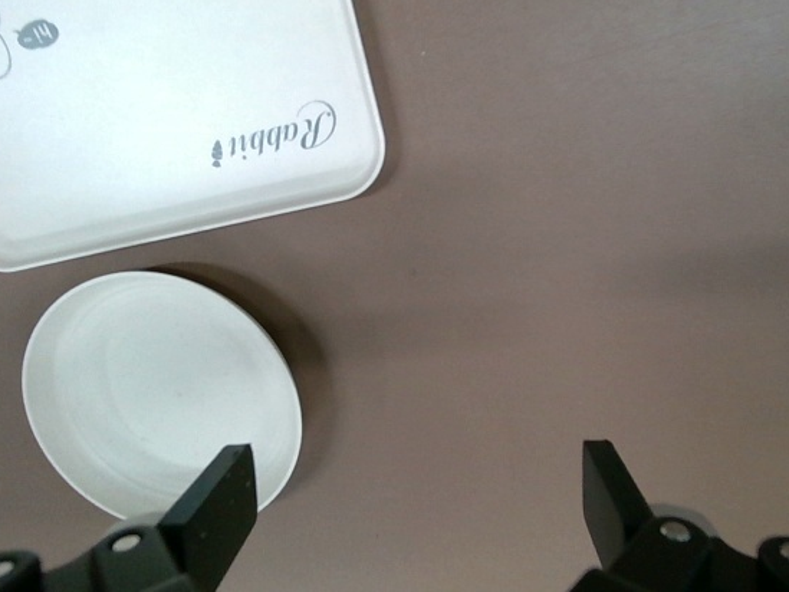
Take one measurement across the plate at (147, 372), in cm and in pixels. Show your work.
Real size ≈ 19.2 cm
Edges: (25, 401), (293, 384)
Size in pixels = √((293 - 25)² + (401 - 384)²) = 269 px
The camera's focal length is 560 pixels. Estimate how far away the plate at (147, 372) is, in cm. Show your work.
Depth = focal length · real size / size in pixels = 560 · 19.2 / 269 = 40.0 cm
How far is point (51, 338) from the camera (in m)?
0.378
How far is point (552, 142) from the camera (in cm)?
33.6
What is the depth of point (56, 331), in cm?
37.8
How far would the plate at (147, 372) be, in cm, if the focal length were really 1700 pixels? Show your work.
Depth = focal length · real size / size in pixels = 1700 · 19.2 / 269 = 121.3 cm
